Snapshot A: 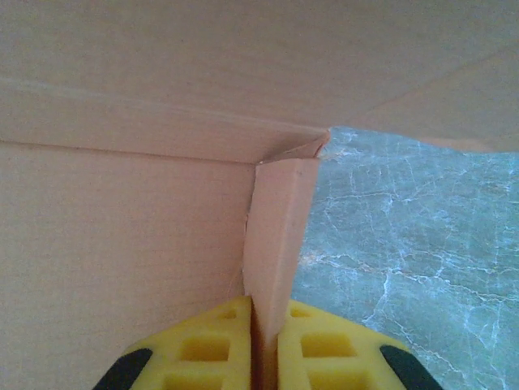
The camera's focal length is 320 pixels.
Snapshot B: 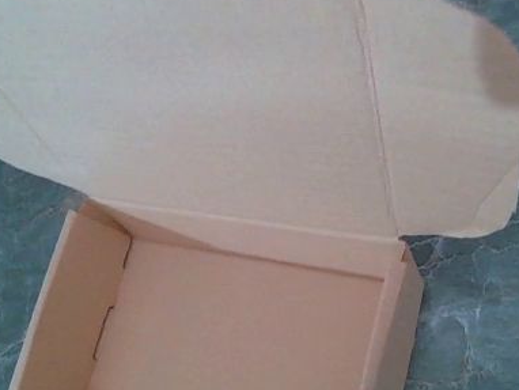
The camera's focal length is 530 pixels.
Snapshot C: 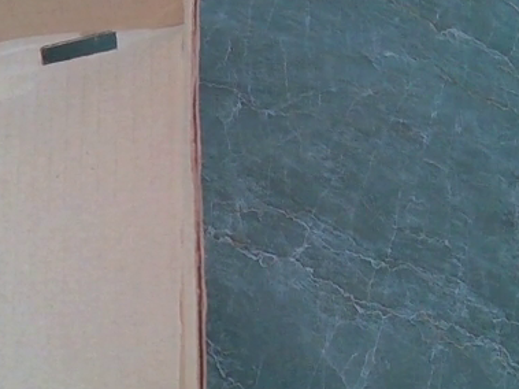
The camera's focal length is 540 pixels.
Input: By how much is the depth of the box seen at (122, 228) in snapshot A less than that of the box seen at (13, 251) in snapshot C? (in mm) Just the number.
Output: 21
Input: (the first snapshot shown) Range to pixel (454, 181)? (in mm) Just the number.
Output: 253
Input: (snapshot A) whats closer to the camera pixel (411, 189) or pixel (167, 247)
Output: pixel (167, 247)
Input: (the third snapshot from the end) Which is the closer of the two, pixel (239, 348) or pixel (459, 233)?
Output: pixel (239, 348)
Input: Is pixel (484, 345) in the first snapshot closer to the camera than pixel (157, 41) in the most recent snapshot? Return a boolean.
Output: false
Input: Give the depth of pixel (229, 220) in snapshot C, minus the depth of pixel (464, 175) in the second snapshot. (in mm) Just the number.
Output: 56
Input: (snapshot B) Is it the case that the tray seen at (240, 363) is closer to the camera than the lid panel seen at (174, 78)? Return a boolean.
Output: false
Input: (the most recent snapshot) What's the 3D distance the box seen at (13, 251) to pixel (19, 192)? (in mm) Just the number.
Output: 16
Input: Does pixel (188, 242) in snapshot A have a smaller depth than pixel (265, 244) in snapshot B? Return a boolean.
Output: true
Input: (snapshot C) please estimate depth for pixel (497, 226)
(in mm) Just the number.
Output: 233
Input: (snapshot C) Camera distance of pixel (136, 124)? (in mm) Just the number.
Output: 140
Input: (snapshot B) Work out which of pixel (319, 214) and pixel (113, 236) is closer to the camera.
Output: pixel (319, 214)
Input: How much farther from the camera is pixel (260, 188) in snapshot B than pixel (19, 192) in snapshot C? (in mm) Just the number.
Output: 50
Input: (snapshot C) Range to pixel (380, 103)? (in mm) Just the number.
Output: 243
